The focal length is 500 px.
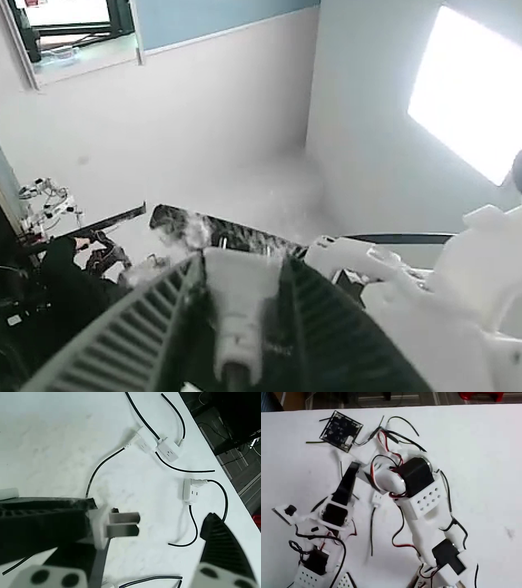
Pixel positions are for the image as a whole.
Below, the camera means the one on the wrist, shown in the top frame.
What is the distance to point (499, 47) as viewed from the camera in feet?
5.48

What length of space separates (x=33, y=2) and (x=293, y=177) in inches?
80.13

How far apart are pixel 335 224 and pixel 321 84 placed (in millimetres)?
1093

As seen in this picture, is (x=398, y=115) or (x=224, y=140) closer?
(x=398, y=115)

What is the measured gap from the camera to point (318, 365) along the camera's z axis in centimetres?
9.1

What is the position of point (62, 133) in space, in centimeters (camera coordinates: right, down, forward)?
(-100.1, -31.8, 251.4)

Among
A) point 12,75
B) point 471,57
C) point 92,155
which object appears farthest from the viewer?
point 92,155

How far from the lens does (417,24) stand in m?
2.06

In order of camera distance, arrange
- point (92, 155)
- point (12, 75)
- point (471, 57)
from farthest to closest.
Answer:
1. point (92, 155)
2. point (12, 75)
3. point (471, 57)

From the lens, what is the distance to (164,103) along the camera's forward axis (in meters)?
2.71

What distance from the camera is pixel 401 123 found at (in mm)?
2426

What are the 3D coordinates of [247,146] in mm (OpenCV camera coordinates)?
(-87, -324, 3265)

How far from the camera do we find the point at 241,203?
137.58 inches

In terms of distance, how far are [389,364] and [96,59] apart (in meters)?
2.48

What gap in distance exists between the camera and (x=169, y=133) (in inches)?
112.53

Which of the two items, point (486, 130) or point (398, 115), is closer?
point (486, 130)

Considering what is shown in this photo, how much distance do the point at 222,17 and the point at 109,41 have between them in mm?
574

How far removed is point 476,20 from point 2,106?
2014 millimetres

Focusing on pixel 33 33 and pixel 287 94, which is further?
pixel 287 94

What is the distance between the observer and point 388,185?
2.76 m

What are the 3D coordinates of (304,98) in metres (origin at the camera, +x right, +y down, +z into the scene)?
(0.281, -0.630, 3.229)

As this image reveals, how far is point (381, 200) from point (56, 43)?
6.175ft

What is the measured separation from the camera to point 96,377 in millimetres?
85
